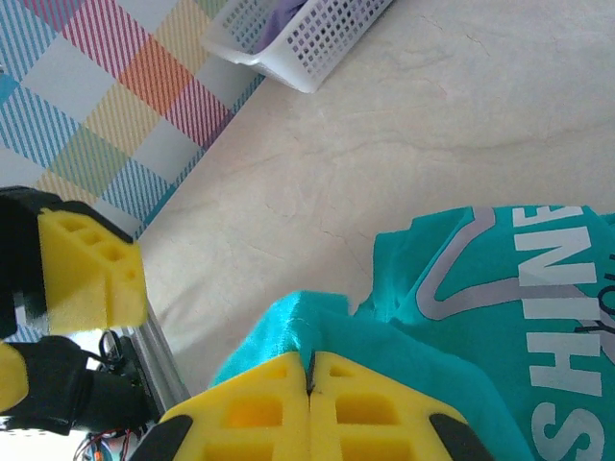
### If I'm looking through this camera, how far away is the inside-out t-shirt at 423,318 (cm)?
Somewhere near 22.2 cm.

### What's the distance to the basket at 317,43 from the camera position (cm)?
Approximately 47.4 cm.

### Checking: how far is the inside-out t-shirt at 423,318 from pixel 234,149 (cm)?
Straight line: 44.5 cm.

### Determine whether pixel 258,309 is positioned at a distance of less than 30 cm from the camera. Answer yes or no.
No.

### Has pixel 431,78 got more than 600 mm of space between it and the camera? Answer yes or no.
No.

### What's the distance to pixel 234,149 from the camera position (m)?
The depth is 0.588 m.

